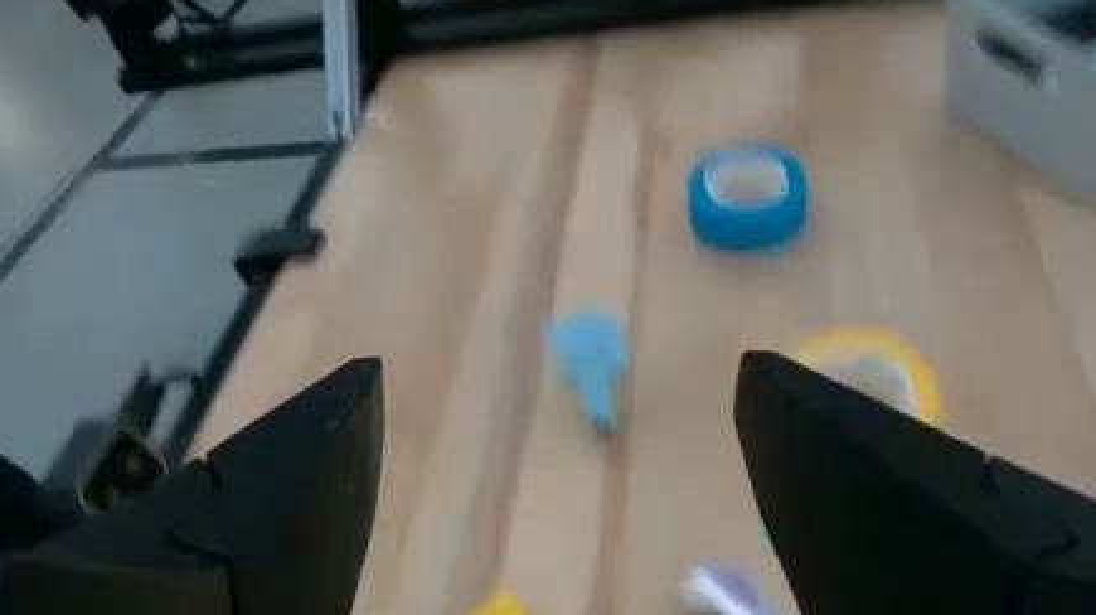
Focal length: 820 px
For a narrow frame that holds only half the photo, left or right, which half should go in so the blue tape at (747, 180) is excluded?
Answer: Left
Moving your eyes downward from the top of the picture, which do you hit first: the blue tape or the yellow roll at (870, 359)?
Answer: The blue tape
